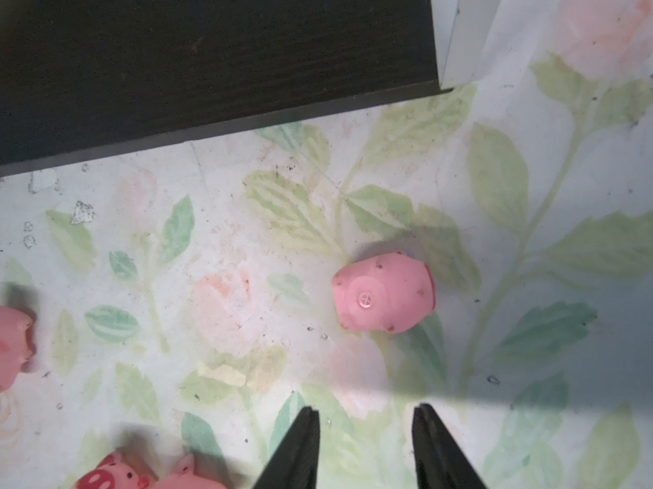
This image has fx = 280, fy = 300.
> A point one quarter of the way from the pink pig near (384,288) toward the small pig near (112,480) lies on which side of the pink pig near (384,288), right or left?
left
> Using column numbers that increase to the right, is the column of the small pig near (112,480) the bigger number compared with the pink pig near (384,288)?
no
